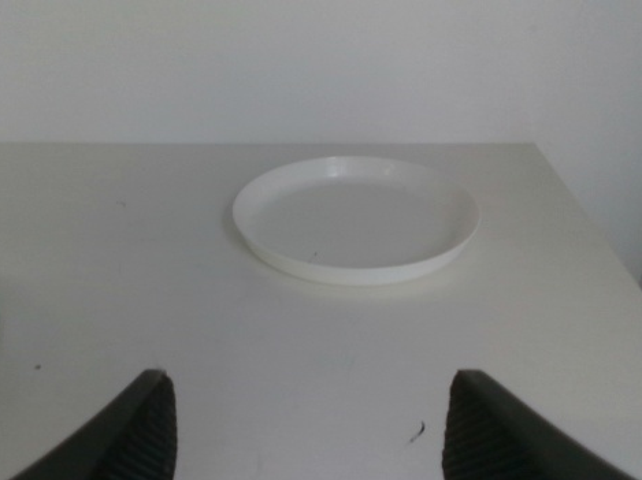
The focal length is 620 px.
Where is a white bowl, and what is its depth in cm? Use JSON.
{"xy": [356, 218], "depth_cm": 49.0}
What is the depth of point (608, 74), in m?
0.574
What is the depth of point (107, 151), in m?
0.625
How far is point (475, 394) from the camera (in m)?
0.103
